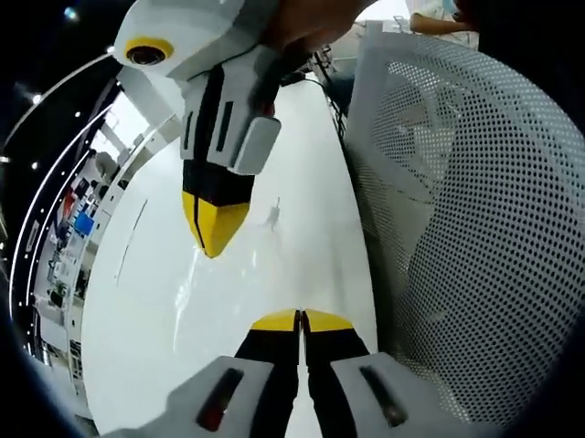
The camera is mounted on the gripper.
**Hey, which is nearer the camera, the resealable bag seen at column 261, row 275 or pixel column 290, row 134? Tell me briefly.**
The resealable bag seen at column 261, row 275.

**I want the depth gap: how far behind pixel column 264, row 369 is pixel column 332, row 296? Roughly is fine. Tell me briefly.**
Estimated 4 in.

**Verify: pixel column 189, row 236 has smaller depth from the camera than pixel column 168, row 308. True or false?**
false

**depth from camera for pixel column 371, row 307
Roughly is fine. Tell me briefly.**
6 in from the camera.

**Guess how far pixel column 368, row 126 is from the lens. Roughly is fine. Answer in a sentence.**
It's 7 in away.

